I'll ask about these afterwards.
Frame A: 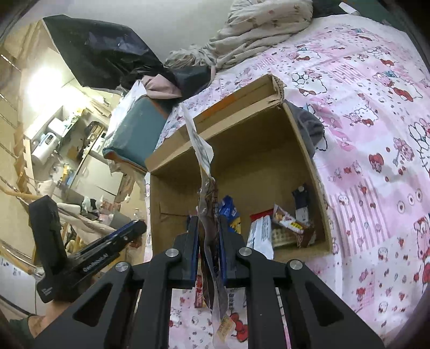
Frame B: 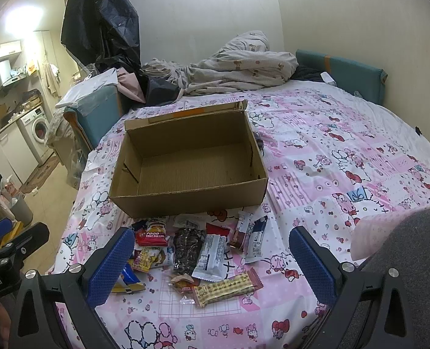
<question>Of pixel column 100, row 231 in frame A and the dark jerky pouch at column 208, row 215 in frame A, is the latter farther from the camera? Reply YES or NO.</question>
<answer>NO</answer>
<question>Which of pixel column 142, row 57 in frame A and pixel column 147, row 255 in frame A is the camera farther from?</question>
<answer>pixel column 142, row 57 in frame A</answer>
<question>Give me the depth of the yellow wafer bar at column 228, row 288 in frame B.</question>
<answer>around 23.2 cm</answer>
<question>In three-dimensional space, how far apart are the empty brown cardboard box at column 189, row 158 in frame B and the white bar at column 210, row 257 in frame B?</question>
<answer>around 26.0 cm</answer>
